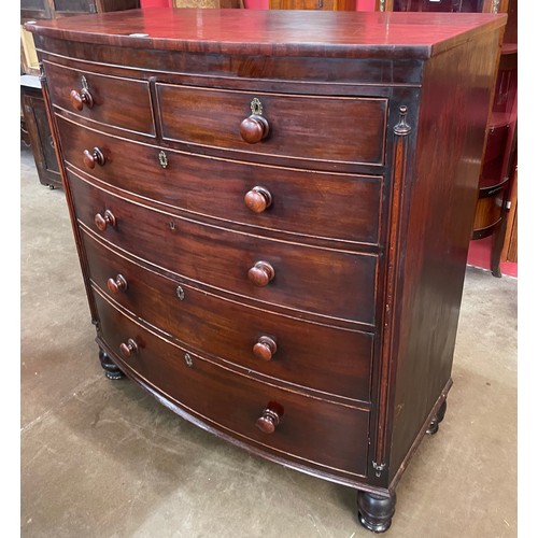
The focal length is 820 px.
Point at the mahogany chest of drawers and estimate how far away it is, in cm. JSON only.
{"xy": [277, 216], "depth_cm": 197.5}
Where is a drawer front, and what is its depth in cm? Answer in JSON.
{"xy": [231, 188], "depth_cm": 201.7}
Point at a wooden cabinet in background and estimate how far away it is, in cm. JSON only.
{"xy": [39, 131], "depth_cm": 492.7}
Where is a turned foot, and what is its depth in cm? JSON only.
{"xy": [376, 510], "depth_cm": 227.6}
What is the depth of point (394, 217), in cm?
184.1
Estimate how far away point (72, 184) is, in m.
2.608
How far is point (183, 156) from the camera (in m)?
2.076
